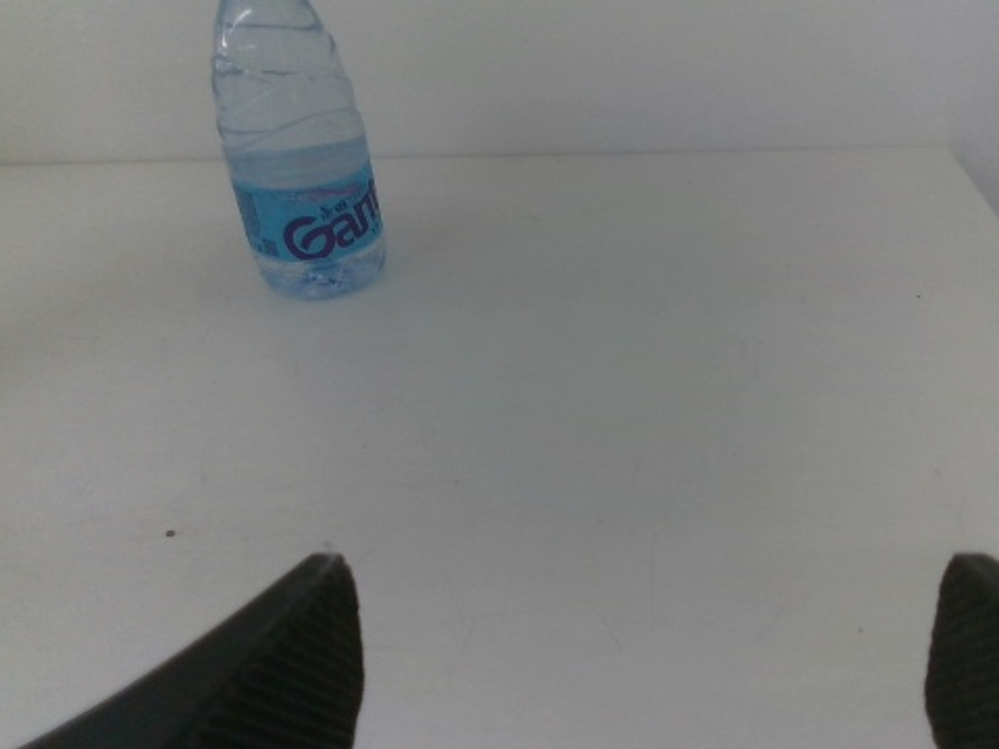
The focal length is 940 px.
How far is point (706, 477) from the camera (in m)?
0.357
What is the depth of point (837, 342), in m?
0.431
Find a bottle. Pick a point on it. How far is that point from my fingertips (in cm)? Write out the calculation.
Where the fingertips would meet: at (647, 623), depth: about 11.9 cm
Bottle: at (288, 115), depth: about 42.6 cm
Ahead = object depth - fingertip depth = 42.6 - 11.9 = 30.7 cm
Right of the fingertips: about -14.5 cm
Down from the fingertips: about -14.8 cm
Distance = sqrt(ahead^2 + right^2 + down^2) = sqrt(30.7^2 + (-14.5)^2 + (-14.8)^2) = 37.0 cm
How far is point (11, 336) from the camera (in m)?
0.435
